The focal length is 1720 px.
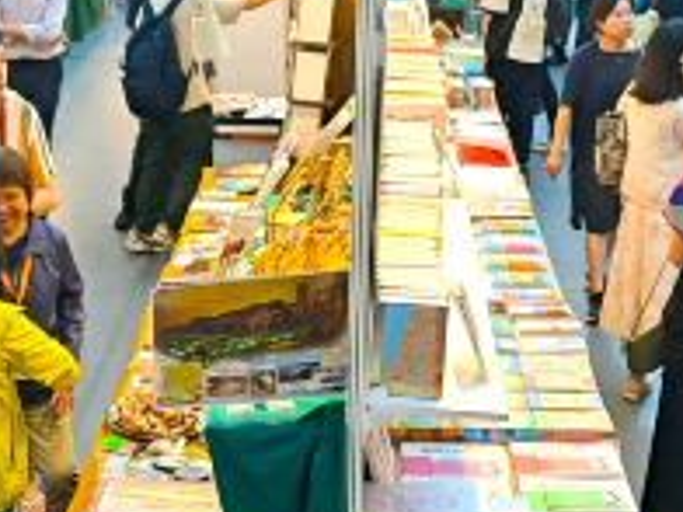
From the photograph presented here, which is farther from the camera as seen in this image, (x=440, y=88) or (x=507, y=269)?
(x=507, y=269)

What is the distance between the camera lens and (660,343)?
518cm

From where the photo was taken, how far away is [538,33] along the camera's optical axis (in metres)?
8.36

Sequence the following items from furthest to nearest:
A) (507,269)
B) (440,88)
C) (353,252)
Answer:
(507,269) > (440,88) > (353,252)

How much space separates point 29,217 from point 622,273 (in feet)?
8.29

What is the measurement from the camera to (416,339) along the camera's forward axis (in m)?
3.36

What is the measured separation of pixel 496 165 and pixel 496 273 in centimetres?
135

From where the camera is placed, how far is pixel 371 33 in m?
3.31

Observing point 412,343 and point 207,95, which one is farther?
point 207,95

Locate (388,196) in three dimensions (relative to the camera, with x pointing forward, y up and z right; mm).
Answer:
(3467, 120, 95)

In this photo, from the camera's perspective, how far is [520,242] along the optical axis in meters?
6.10

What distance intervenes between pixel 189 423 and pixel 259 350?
109 centimetres

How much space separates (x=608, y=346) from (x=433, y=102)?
3.30 metres

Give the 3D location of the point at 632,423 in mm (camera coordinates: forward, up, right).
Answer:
(6419, -618, 1079)

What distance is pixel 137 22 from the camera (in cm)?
821

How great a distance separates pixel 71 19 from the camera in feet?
45.3

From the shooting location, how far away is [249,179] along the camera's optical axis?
6837 millimetres

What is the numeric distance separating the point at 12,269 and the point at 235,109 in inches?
227

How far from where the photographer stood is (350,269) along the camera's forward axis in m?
3.34

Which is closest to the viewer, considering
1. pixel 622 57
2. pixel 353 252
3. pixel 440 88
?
pixel 353 252

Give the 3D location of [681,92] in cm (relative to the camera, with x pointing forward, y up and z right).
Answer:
(613, 59, 121)

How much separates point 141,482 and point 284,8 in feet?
22.0

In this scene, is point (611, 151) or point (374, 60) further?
point (611, 151)
